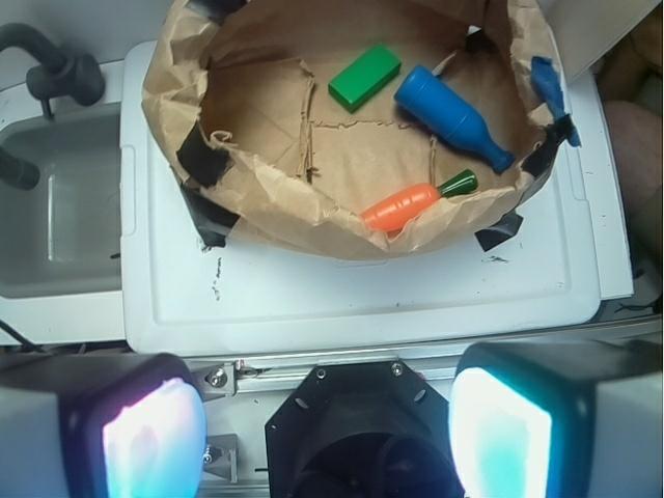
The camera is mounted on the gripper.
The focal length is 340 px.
What's the depth of pixel (55, 155) in this frame?
Answer:
0.321 metres.
At what distance from the camera does the grey sink located at (62, 209) appear?
Answer:
0.317 metres.
Work out how far pixel (43, 191) is from the camera's viewpoint.
Answer:
0.318 metres.
